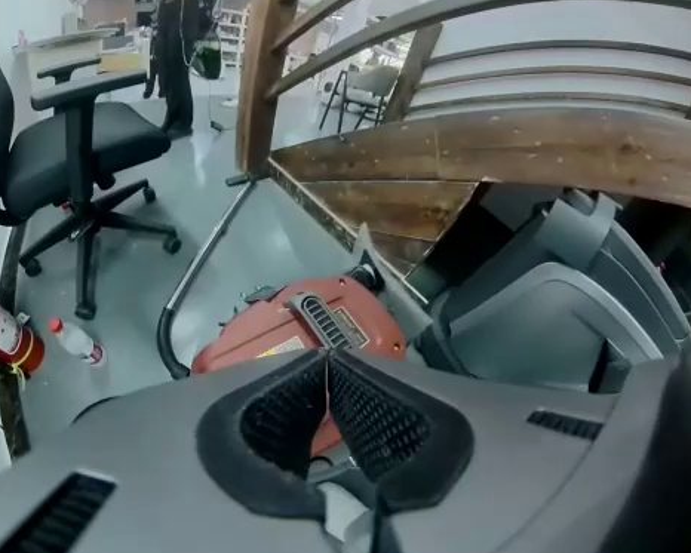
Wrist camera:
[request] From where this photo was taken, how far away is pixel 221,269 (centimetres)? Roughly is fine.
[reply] 77 cm
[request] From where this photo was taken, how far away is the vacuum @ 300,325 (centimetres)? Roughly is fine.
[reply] 28 cm
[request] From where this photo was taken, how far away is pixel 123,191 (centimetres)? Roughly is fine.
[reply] 63 cm
